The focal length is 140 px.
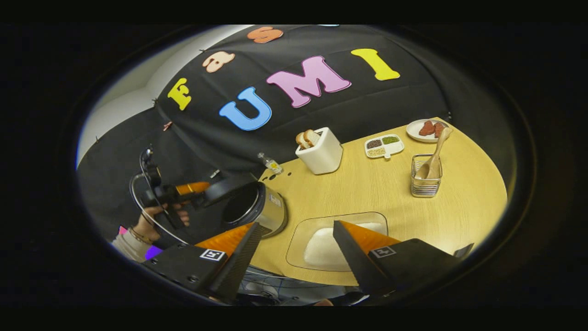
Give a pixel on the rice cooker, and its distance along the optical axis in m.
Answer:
[262, 211], 0.380 m

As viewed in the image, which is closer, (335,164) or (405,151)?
(405,151)

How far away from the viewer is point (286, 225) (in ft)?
1.544

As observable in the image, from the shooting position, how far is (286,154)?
36.70 inches

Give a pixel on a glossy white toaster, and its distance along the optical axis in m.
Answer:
(323, 153), 0.497 m

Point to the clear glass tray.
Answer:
(298, 234)

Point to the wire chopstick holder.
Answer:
[426,181]

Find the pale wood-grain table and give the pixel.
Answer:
(459, 202)

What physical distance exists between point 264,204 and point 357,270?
0.350 metres

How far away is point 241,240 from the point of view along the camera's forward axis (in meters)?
0.101

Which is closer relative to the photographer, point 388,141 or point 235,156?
point 388,141

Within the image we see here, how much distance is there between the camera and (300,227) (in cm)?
37.8

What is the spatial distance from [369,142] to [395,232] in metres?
0.430

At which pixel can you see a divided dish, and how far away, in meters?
[385, 146], 0.434 meters

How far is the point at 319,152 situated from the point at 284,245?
38.5 cm

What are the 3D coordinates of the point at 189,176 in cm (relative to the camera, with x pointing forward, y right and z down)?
(92.1, -89.5, -0.2)

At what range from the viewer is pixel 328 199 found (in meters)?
0.450

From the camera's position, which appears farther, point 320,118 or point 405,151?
point 320,118

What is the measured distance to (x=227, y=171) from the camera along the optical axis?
1039 mm

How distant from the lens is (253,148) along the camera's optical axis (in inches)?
37.33

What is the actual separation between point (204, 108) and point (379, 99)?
43.69 inches

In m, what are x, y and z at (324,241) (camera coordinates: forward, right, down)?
(0.325, 0.079, 0.196)

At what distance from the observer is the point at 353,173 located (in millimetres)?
463
